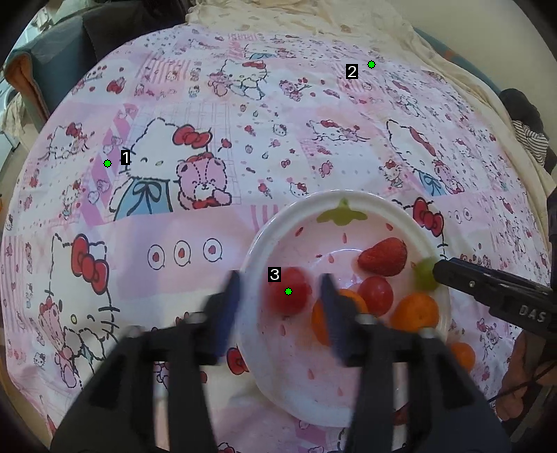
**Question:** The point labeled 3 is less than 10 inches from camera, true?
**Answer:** yes

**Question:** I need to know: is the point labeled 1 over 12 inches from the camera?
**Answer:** no

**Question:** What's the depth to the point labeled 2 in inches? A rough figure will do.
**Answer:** About 15 inches from the camera.

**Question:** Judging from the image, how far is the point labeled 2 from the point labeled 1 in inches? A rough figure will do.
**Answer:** They're about 22 inches apart.

